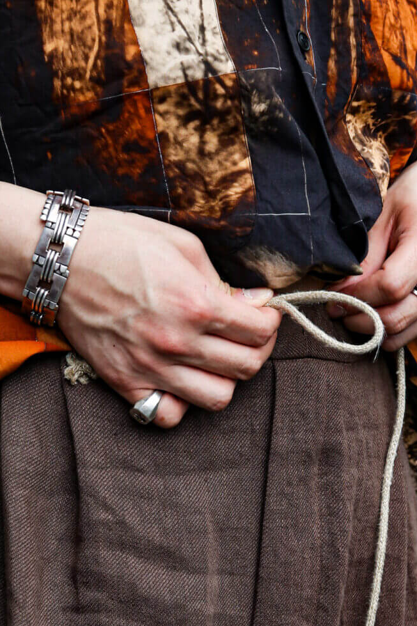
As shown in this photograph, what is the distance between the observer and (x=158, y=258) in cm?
102

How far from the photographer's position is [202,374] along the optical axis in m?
1.05

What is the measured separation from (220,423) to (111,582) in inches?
6.5

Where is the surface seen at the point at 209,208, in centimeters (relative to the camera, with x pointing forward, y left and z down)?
(106, 0, -9)

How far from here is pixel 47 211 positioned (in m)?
1.02

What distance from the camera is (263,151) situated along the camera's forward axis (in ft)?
3.51

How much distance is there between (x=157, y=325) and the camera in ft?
3.37

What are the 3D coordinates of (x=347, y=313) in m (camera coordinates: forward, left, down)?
(1.17, -0.13, 0.00)

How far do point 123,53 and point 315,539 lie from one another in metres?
0.44

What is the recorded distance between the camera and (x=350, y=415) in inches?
44.8

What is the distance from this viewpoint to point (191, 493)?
41.6 inches

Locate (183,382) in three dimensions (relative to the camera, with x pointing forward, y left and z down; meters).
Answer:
(1.04, 0.02, 0.06)

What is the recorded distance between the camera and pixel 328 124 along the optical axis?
1.12 m

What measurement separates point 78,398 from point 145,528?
0.12m

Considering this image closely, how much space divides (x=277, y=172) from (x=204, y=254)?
10 cm

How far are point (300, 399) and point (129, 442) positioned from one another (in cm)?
16

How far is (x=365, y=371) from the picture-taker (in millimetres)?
1179

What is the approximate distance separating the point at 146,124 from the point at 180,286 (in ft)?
0.45
